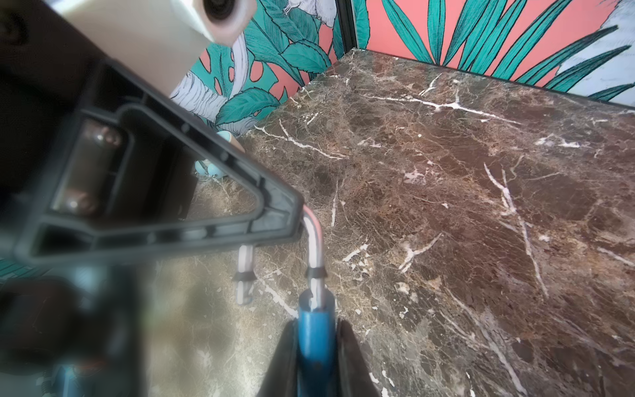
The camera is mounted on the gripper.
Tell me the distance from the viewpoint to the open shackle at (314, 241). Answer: 7.7 cm
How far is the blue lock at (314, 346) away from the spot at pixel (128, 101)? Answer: 9.9 cm
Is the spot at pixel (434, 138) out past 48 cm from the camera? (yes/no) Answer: no
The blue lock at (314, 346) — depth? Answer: 7.1 cm
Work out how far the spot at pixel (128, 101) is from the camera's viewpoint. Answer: 7.6 cm
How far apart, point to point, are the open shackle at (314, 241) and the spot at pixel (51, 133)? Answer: 8.7 cm
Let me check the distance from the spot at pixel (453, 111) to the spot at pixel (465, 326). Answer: 32.2 cm
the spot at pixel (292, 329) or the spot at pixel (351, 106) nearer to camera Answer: the spot at pixel (292, 329)
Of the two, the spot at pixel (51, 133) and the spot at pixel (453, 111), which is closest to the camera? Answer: the spot at pixel (51, 133)
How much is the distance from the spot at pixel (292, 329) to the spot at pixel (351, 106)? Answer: 47.7 cm
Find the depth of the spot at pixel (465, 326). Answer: 22.7 cm
